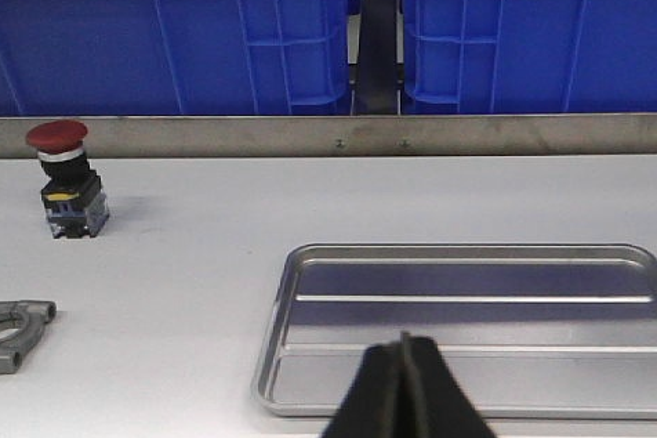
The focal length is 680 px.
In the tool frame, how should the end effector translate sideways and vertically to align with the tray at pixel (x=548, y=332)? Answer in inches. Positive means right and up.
3, -5
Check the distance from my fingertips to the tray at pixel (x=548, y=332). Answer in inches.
11
